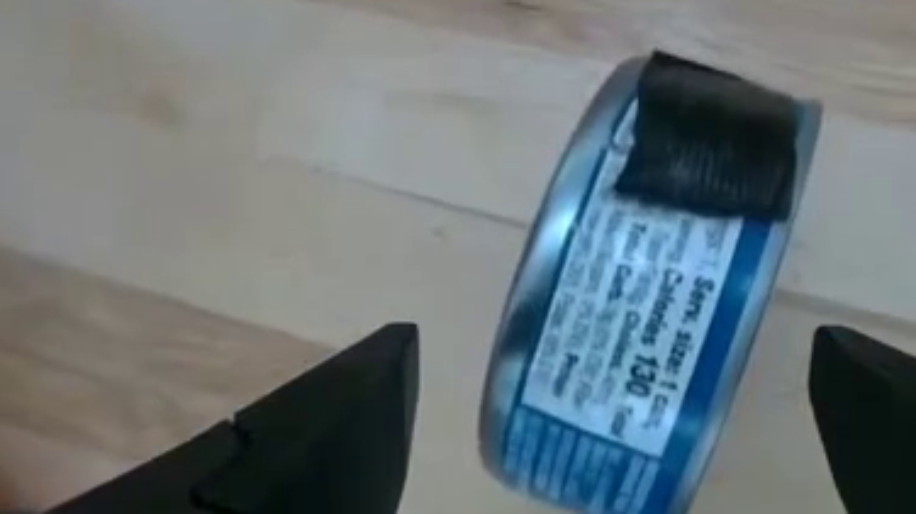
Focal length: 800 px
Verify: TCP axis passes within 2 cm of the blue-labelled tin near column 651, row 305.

yes

